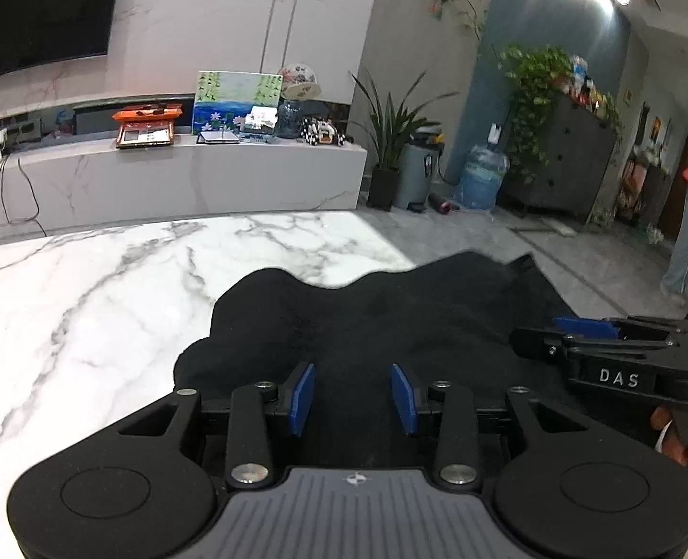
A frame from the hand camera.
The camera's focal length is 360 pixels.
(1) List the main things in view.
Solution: In view are a black gripper, black fabric, a white marbled table, a low white cabinet with a painting and other items on it, potted plants, a large water bottle, a dark cabinet and part of a TV.
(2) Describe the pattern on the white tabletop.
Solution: The white tabletop has grey, marble-like veins running across it.
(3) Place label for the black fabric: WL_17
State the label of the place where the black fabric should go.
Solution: WL_17
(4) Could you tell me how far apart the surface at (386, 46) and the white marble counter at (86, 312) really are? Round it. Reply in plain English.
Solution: In the real scene, the surface at (386, 46) and the white marble counter at (86, 312) are separated by 176 centimeters, point to point.
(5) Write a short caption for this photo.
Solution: Gripper facing black fabric in a living room
